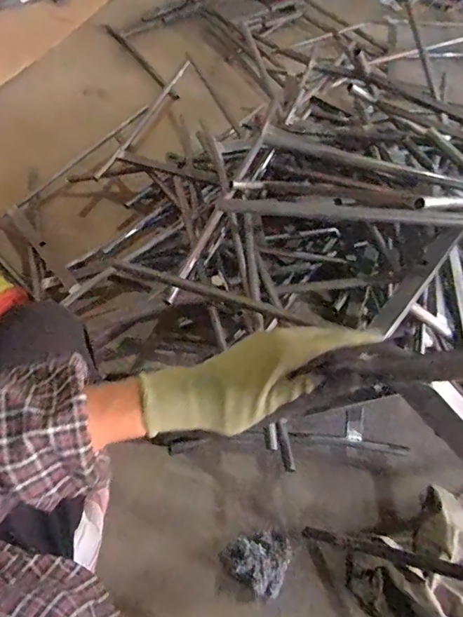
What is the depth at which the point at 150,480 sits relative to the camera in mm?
902

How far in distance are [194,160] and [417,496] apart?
96.4cm

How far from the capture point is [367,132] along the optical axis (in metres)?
1.159

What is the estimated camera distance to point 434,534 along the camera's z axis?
817 mm

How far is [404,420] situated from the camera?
109.0cm

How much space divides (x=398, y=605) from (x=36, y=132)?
6.364 ft

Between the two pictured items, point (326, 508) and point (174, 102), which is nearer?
point (326, 508)

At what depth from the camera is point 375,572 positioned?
79.0cm

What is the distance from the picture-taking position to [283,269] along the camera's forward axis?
1.098 m

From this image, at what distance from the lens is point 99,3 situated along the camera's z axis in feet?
6.931

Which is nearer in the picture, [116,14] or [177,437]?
[177,437]

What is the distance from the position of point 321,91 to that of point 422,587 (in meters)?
1.262

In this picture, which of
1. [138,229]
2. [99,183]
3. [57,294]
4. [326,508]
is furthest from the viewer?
[99,183]

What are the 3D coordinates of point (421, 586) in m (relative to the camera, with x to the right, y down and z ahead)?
(0.303, 0.442, 0.737)

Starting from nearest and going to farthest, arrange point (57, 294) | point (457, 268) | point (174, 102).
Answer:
point (457, 268), point (57, 294), point (174, 102)

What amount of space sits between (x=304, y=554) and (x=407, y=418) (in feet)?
1.354

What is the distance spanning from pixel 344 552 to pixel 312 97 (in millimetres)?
1169

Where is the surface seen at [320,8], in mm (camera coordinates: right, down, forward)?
(440, -1475, 2281)

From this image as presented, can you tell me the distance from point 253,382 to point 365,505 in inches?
27.12

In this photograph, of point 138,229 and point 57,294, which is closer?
point 57,294

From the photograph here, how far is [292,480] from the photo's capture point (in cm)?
92.5

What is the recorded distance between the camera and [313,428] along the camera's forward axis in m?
0.927

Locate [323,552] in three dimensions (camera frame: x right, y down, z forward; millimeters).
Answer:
(166, 443, 844)
